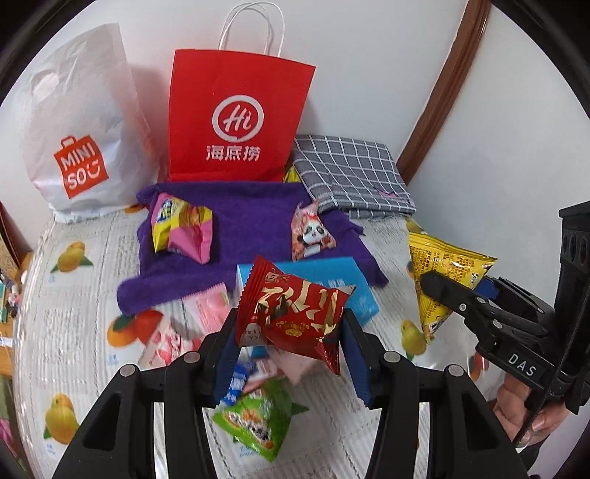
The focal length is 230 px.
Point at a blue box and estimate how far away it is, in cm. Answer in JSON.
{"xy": [335, 272], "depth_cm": 27.1}
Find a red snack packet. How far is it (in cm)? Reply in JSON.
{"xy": [295, 313], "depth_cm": 10.5}
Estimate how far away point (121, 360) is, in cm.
17.9
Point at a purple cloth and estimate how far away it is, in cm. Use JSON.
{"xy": [253, 215], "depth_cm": 39.2}
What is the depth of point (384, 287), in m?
0.360
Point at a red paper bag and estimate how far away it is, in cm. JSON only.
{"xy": [236, 105], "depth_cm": 29.2}
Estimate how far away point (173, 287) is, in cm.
23.7
